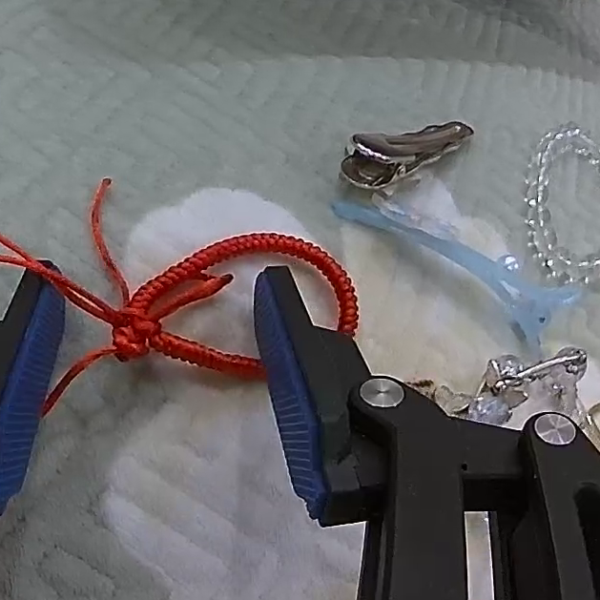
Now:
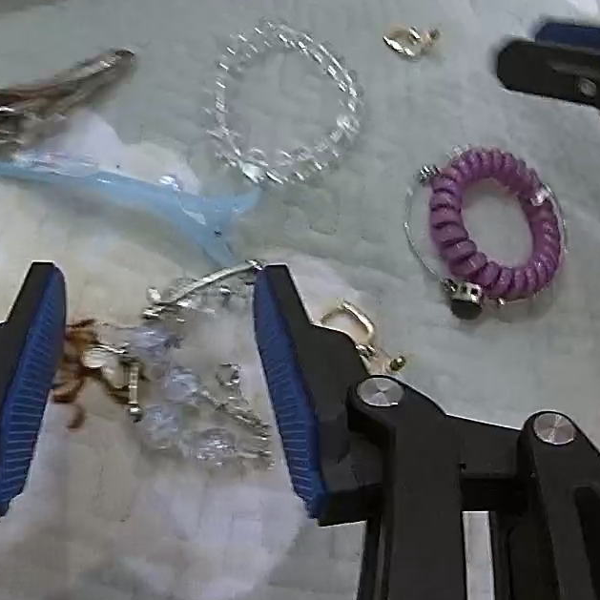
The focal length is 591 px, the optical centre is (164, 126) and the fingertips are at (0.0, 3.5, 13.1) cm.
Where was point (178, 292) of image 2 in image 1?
[526, 369]
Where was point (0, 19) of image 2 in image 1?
[347, 61]
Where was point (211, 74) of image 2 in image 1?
[529, 166]
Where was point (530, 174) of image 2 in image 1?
out of view
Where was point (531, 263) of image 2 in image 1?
out of view
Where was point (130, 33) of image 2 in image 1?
[461, 108]
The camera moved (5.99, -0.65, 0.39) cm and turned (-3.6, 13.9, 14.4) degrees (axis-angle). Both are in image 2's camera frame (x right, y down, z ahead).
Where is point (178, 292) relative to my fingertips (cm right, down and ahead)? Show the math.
Match in image 1: (526, 369)
Lens distortion: too large to triangulate
Estimated depth ≈ 14.0 cm
Right of the camera = (x − centre x) × depth / focal length = (178 − 164) × 14.0 / 591 = 0.3 cm
Down from the camera = (y − centre y) × depth / focal length = (292 − 126) × 14.0 / 591 = 3.9 cm
Offset = (right, down, depth) − fingertips = (0.3, 3.9, 14.0) − (0.0, 3.5, 13.1) = (0.3, 0.4, 0.9) cm
Would the fingertips close on that exact spot? maybe
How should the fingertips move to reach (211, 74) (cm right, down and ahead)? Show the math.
Match in image 1: (529, 166)
Lens distortion: too large to triangulate
Estimated depth ≈ 18.8 cm
Right of the camera = (x − centre x) × depth / focal length = (211 − 164) × 18.8 / 591 = 1.5 cm
Down from the camera = (y − centre y) × depth / focal length = (74 − 126) × 18.8 / 591 = -1.7 cm
Offset = (right, down, depth) − fingertips = (1.5, -1.7, 18.8) − (0.0, 3.5, 13.1) = (1.5, -5.2, 5.7) cm
Would the fingertips close on that exact spot? no
